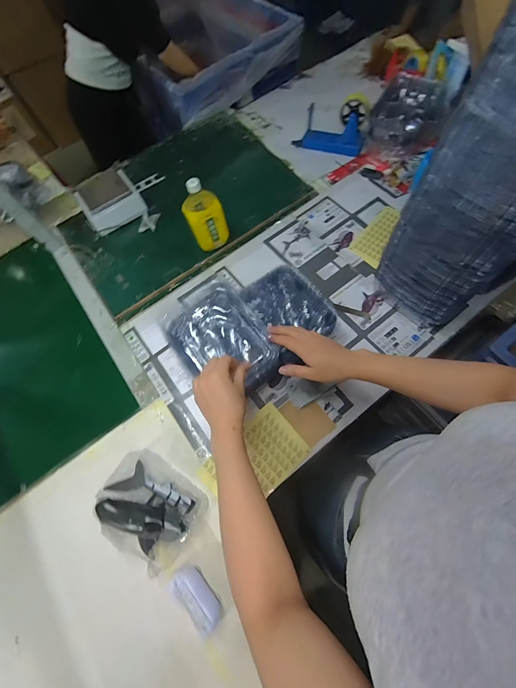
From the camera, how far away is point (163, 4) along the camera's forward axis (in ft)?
4.222

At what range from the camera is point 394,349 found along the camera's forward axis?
2.287 feet

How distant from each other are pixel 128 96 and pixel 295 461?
4.798 feet

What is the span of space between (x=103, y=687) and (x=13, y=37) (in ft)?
8.997

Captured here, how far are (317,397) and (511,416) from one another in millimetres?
446

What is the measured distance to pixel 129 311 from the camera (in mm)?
793

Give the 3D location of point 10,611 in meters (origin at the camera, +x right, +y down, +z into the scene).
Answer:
(-0.480, 0.519, 0.550)

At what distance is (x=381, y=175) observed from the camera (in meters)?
0.912

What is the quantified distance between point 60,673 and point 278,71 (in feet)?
6.267

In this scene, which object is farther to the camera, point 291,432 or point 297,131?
point 297,131

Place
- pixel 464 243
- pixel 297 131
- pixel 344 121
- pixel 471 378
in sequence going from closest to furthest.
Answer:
pixel 471 378
pixel 464 243
pixel 344 121
pixel 297 131

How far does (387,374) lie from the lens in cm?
43.1

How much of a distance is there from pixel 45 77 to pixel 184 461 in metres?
2.537

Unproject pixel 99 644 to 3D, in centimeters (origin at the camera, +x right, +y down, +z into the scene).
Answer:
(-29.7, 56.5, 53.4)

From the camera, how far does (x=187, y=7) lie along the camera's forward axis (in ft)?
4.218

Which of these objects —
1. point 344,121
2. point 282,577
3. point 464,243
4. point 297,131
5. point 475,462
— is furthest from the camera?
point 297,131

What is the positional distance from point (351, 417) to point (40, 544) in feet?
2.313

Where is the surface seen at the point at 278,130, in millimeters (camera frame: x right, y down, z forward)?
(75, -784, 1042)

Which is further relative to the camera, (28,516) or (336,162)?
(336,162)

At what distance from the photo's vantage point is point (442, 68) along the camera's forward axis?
86.2 centimetres

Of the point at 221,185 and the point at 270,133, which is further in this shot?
the point at 270,133

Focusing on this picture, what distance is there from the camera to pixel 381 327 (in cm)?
72.4

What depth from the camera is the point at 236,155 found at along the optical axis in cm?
99.7
